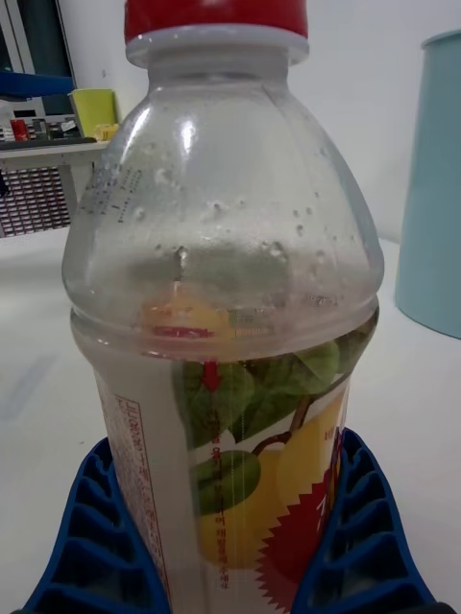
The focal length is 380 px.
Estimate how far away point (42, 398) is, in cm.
28.1
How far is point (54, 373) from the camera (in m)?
0.309
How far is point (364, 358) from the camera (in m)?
0.303
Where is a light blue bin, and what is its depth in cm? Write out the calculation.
Pixel: (429, 270)
Edge pixels: (428, 40), (428, 326)
Span in the image = 326 - 40 = 286 px
Actual span: about 22.6 cm
Distance from the camera = focal length * actual span / span in the image = 380 * 22.6 / 286 = 30.0 cm
